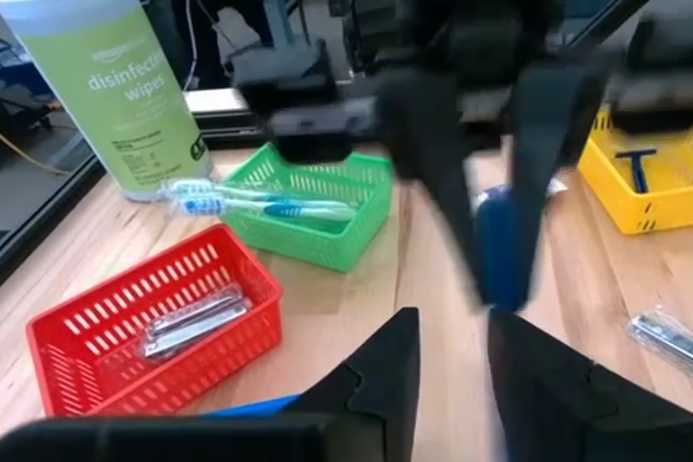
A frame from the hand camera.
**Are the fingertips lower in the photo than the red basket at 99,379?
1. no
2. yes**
1. no

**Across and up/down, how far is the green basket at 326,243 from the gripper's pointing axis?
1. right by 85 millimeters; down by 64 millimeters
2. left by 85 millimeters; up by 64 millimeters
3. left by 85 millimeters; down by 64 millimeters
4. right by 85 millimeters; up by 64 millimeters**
3. left by 85 millimeters; down by 64 millimeters

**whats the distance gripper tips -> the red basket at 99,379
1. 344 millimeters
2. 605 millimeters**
1. 344 millimeters

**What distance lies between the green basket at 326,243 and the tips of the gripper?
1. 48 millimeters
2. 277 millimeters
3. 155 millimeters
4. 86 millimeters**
2. 277 millimeters

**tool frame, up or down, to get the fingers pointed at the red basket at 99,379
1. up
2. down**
2. down

